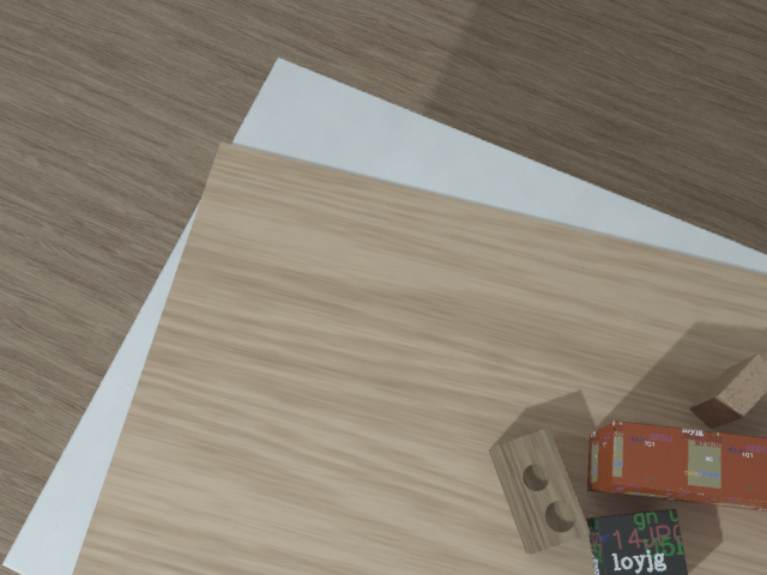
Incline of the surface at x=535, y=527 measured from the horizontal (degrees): 0 degrees
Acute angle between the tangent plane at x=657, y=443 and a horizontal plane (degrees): 0 degrees
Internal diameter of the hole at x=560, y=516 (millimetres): 24 millimeters
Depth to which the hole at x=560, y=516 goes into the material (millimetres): 9 millimeters
